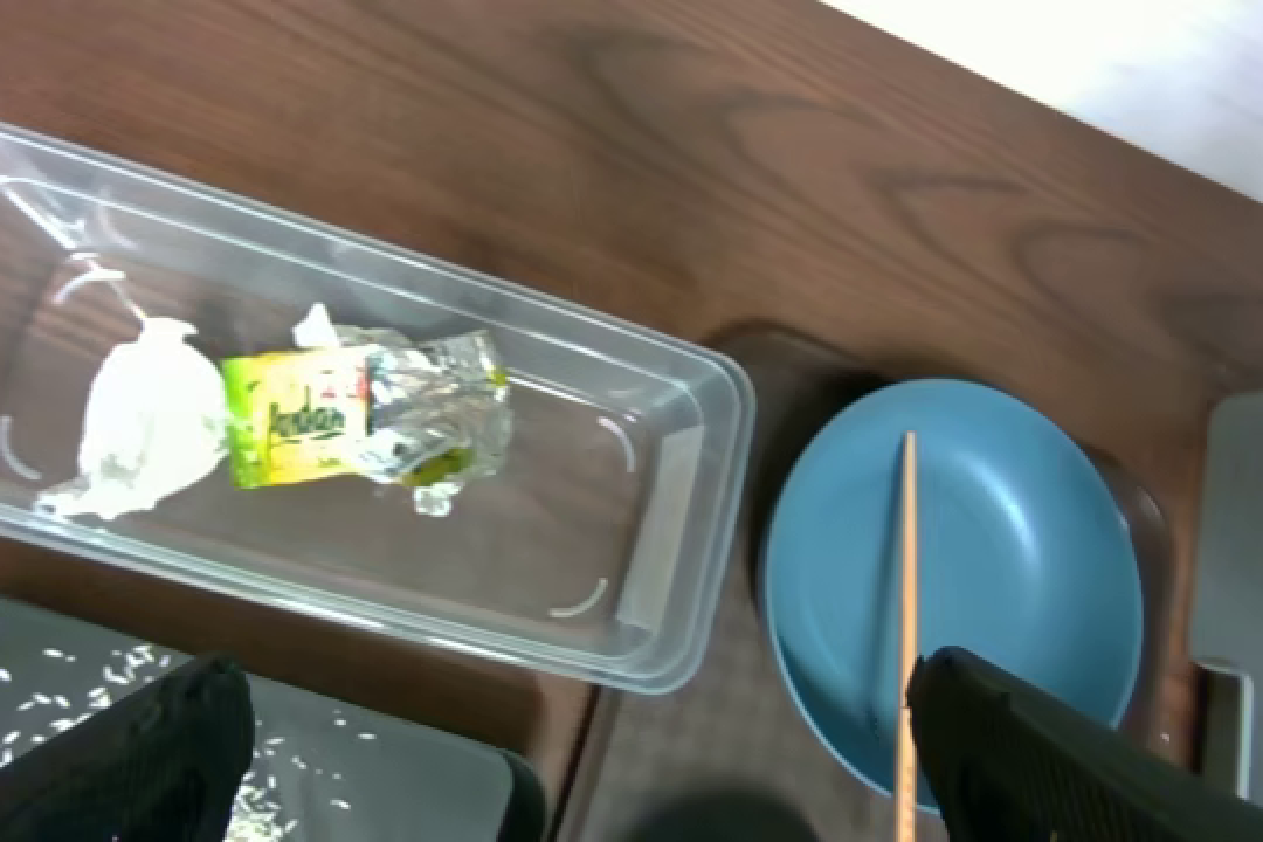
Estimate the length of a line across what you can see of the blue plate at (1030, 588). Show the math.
Physical size ≈ 18.9 cm
Edge pixels: (768, 627), (1121, 519)
Size in the image = √((1121 - 768)² + (627 - 519)²) = 369 px
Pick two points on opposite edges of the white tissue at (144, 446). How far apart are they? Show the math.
Physical size ≈ 7.6 cm
Edge pixels: (111, 517), (191, 348)
Size in the image = √((191 - 111)² + (517 - 348)²) = 187 px
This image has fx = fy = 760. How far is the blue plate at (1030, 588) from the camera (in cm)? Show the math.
Depth = focal length × physical size / size in the image = 760 × 18.9 / 369 = 38.9 cm
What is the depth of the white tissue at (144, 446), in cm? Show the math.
Depth = focal length × physical size / size in the image = 760 × 7.6 / 187 = 30.9 cm
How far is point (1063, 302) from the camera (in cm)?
46.5
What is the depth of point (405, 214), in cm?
38.8
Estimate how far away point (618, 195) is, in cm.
41.5
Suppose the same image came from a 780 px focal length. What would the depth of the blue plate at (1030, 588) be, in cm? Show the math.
Depth = focal length × physical size / size in the image = 780 × 18.9 / 369 = 40.0 cm
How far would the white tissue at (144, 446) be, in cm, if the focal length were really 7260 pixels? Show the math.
Depth = focal length × physical size / size in the image = 7260 × 7.6 / 187 = 295.1 cm
